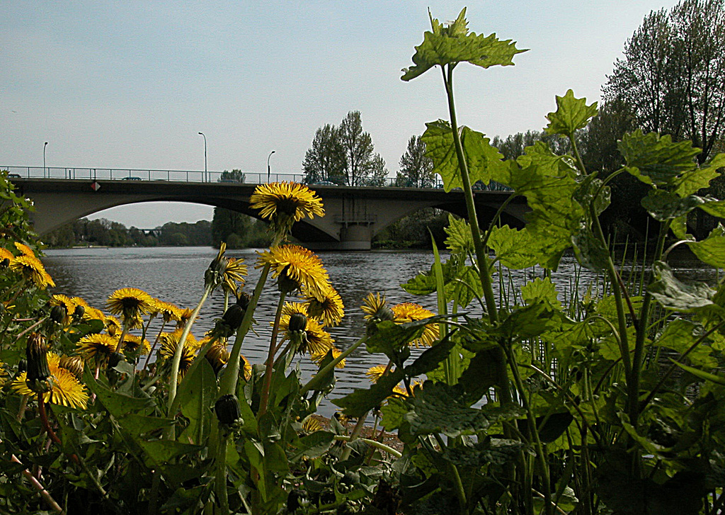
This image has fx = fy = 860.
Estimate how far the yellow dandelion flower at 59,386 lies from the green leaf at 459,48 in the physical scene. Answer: around 28.9 cm
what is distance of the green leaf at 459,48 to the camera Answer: around 44.3 cm
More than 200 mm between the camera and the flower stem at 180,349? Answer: yes
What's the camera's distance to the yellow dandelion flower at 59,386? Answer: around 48.8 cm
